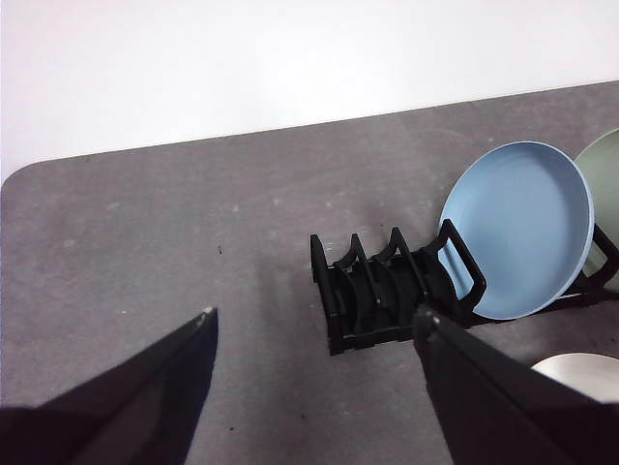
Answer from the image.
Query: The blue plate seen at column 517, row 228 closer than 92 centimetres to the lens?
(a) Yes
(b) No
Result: (a)
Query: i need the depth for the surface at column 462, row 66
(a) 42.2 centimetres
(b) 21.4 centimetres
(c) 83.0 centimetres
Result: (c)
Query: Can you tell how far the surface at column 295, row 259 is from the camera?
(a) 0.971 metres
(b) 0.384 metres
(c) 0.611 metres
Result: (c)
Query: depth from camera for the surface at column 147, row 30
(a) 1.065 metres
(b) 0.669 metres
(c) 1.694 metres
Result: (b)
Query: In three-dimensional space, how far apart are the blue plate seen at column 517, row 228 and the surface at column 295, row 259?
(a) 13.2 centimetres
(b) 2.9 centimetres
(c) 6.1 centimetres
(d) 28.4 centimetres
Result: (d)
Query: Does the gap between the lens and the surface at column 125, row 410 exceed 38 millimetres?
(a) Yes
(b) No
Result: (a)
